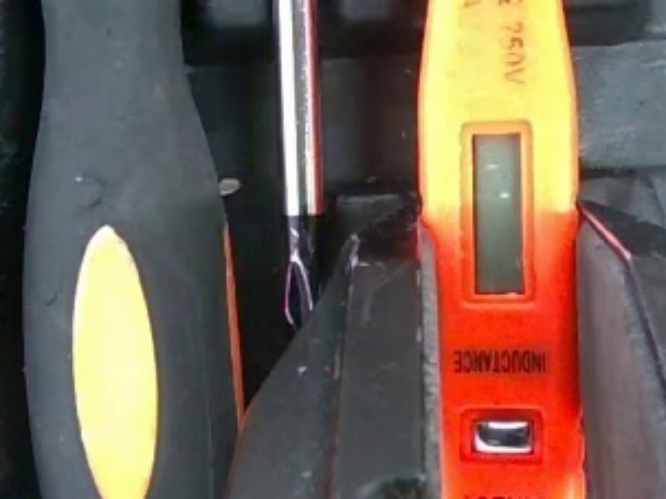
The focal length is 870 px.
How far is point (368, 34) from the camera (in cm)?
10.6
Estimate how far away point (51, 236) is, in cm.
9.3
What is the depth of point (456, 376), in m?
0.09
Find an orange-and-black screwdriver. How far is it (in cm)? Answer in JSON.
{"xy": [121, 385], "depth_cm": 9.1}
